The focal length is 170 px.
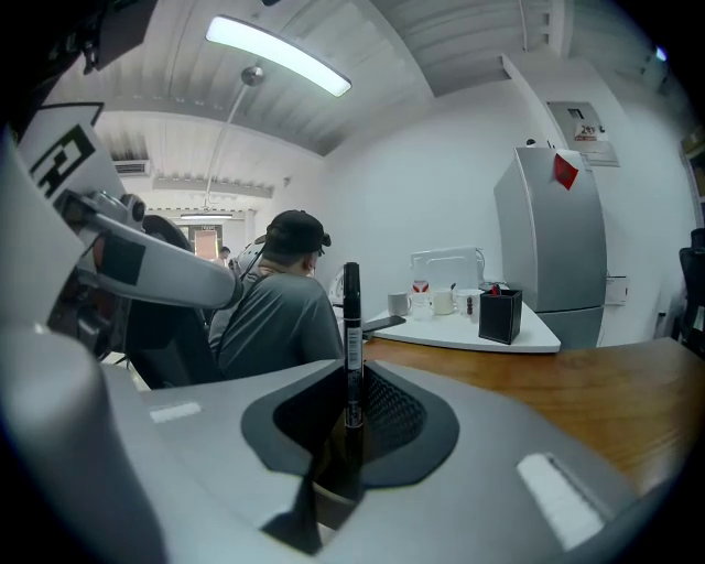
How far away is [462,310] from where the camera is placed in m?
0.529

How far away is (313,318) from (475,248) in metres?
0.666

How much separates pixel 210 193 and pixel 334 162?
8.445 ft

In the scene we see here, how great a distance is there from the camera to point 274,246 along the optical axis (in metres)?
0.462

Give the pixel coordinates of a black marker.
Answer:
(350, 329)

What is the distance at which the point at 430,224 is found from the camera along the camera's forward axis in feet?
4.464

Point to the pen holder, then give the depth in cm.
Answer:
[500, 316], 31.6 cm

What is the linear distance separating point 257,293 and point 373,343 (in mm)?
369

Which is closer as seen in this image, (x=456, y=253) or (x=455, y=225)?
(x=456, y=253)

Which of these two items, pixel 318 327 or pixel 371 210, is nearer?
pixel 318 327

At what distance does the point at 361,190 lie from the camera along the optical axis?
176.5 centimetres

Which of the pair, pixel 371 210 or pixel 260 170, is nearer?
pixel 371 210

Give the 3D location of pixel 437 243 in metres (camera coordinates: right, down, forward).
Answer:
(0.724, -0.322, 1.344)

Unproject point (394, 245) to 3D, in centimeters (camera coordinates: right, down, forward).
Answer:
(40.0, -35.7, 160.9)

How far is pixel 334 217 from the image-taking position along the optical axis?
209.2cm

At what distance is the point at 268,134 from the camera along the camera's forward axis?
58.48 inches

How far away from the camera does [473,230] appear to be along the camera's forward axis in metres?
1.141

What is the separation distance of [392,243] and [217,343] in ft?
5.133

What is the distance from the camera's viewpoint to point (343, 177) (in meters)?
1.917
